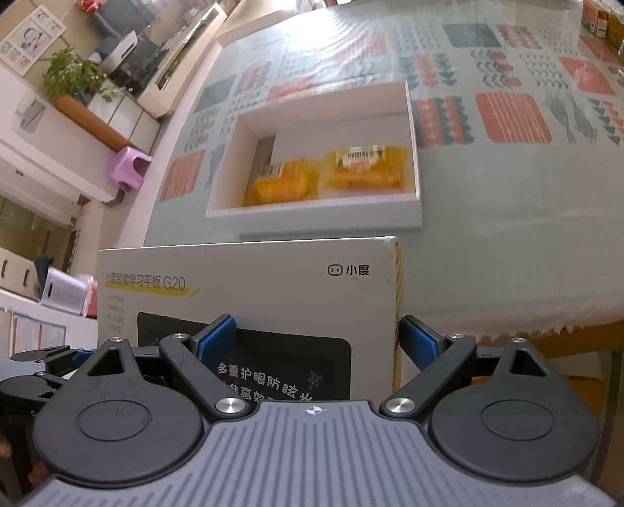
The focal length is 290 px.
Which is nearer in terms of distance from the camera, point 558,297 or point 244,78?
point 558,297

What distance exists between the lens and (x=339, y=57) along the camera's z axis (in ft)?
1.527

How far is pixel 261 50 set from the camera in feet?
1.933

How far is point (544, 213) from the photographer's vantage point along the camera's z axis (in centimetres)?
25.5

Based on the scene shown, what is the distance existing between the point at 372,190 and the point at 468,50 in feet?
1.191

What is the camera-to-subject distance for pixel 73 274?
2146 mm

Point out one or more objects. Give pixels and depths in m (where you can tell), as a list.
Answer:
- table (507, 218): 0.272 m
- wooden chair (586, 392)
- purple stool (130, 166): 1.899 m

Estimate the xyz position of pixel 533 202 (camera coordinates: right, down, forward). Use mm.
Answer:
(251, -56, 263)

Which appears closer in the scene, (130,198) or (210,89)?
(210,89)

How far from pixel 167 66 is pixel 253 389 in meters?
3.048

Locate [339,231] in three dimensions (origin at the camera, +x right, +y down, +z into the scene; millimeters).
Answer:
(26, -23, 328)

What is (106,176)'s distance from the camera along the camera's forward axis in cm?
191.6

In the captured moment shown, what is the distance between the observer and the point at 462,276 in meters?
0.274

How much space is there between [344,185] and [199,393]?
28.1 cm

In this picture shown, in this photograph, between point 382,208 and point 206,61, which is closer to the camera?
point 382,208

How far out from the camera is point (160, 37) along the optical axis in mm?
2264

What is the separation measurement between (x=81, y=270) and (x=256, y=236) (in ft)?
9.110

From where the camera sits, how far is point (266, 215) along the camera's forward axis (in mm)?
310
